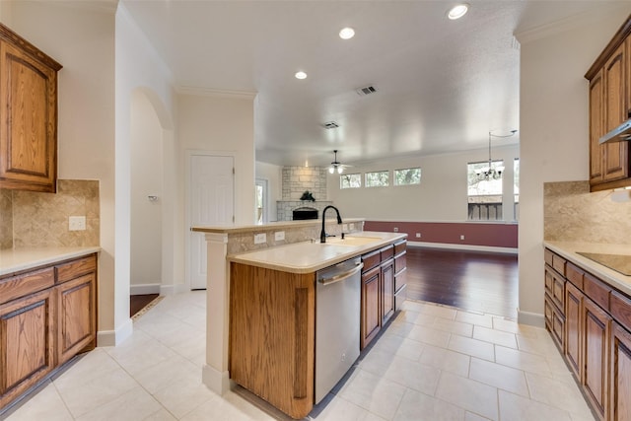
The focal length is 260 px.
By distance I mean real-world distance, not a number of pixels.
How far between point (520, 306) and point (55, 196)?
14.3 feet

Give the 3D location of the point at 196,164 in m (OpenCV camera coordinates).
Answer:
(-1.64, -0.64, 3.52)

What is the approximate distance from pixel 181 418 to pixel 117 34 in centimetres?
290

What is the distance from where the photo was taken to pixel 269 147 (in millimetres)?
6719

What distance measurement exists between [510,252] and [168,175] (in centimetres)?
777

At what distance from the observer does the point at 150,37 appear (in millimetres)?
2494

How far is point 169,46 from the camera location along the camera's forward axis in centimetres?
262

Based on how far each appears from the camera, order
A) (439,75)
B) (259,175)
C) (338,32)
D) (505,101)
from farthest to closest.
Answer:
(259,175) → (505,101) → (439,75) → (338,32)

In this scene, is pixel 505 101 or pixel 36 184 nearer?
pixel 36 184

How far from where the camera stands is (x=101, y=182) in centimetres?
214

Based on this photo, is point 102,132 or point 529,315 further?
point 529,315

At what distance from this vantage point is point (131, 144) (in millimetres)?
3488

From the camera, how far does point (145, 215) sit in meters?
3.48

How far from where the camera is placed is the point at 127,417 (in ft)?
4.70

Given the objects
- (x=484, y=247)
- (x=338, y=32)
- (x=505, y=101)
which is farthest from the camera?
(x=484, y=247)

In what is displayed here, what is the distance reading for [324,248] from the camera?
1963 mm

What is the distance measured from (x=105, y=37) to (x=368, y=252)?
2.81 m

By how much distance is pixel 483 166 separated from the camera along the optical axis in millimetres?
6898

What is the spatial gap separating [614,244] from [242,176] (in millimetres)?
3924

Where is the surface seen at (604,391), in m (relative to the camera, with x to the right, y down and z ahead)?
(1.42, 0.89, 1.26)

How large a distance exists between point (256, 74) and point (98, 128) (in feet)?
5.82

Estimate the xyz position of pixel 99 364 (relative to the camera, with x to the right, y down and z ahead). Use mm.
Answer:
(-1618, 1150, 1910)

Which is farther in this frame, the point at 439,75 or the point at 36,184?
the point at 439,75
